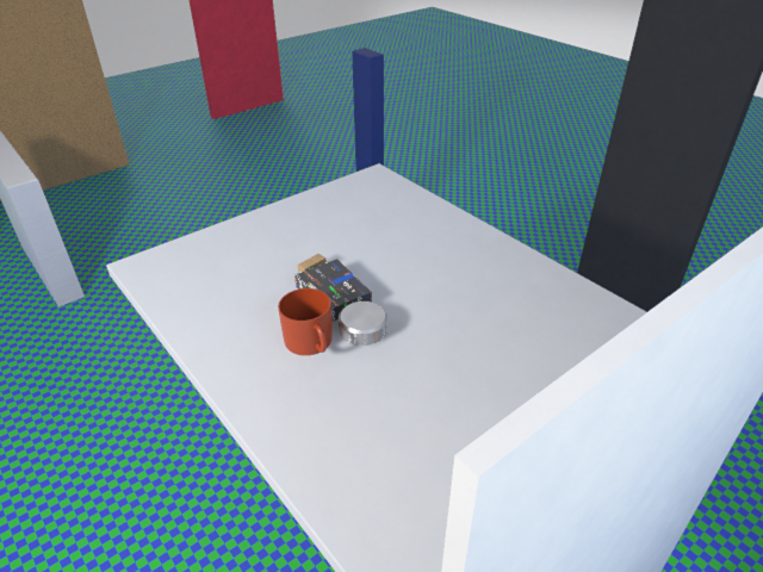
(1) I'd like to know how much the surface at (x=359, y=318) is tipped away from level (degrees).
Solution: 0
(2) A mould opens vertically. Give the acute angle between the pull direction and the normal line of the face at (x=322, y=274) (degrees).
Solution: 0
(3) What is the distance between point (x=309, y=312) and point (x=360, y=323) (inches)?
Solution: 4.0
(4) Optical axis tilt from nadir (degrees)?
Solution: 52
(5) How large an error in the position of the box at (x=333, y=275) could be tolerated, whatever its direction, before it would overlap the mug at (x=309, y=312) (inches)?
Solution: 0.3
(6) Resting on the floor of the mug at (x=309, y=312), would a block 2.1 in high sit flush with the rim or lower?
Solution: yes
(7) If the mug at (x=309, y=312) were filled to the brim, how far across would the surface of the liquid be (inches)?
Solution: 3.2
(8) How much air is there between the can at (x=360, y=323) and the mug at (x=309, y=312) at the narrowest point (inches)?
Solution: 0.5
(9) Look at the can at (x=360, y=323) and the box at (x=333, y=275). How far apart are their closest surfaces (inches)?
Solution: 0.3
